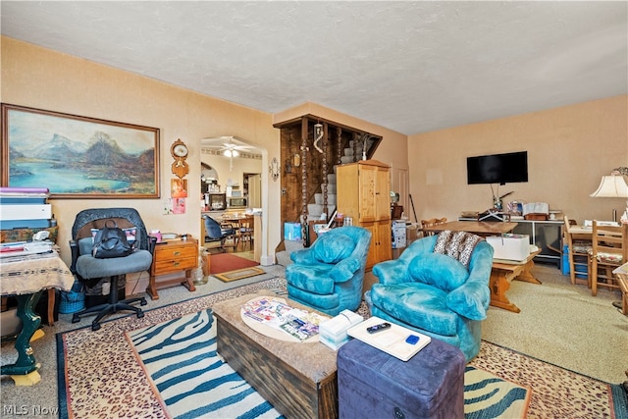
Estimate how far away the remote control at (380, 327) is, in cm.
143.8
